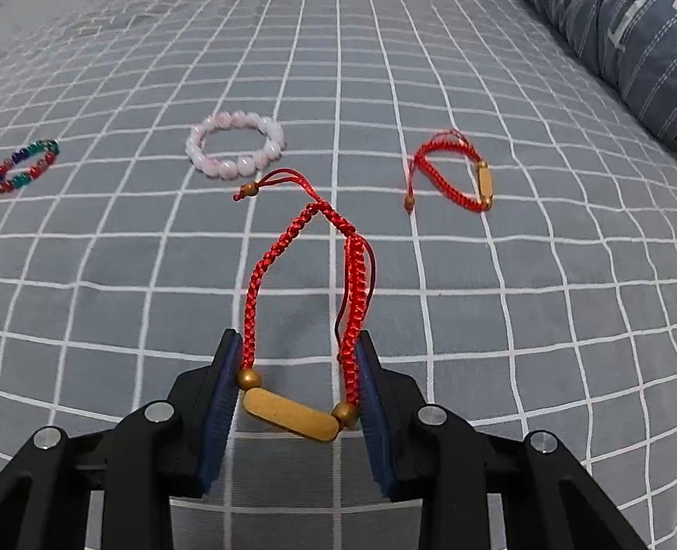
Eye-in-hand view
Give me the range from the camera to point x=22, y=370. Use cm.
15.5 centimeters.
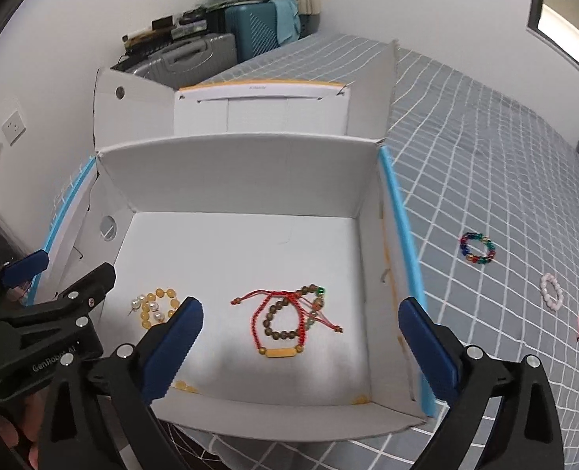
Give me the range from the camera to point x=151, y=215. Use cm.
31.2 centimeters.
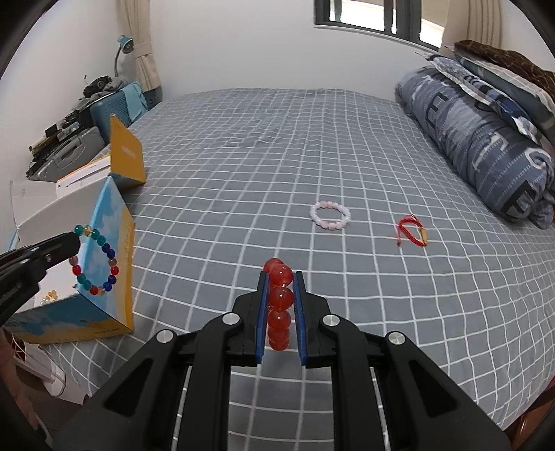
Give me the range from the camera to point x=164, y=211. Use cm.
38.3 centimeters.
